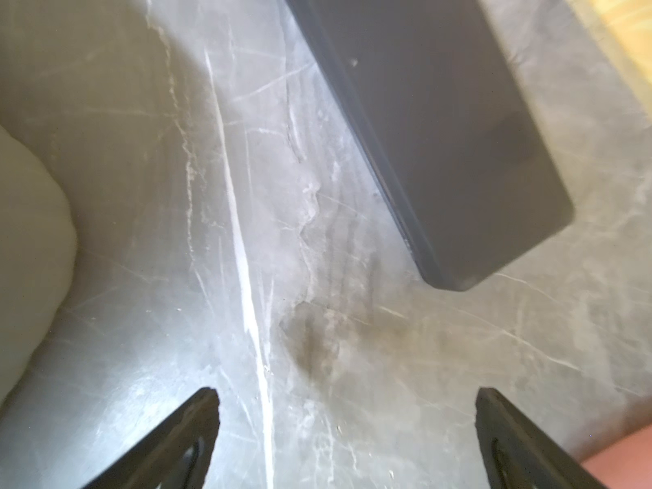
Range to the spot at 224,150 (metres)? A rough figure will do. 0.13 metres
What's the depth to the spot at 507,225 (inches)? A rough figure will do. 5 inches
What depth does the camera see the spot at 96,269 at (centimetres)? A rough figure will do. 13 centimetres
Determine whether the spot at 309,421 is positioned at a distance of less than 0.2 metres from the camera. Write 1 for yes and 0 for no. 1
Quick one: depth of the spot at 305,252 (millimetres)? 133 millimetres
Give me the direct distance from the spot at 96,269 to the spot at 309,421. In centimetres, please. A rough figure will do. 12 centimetres
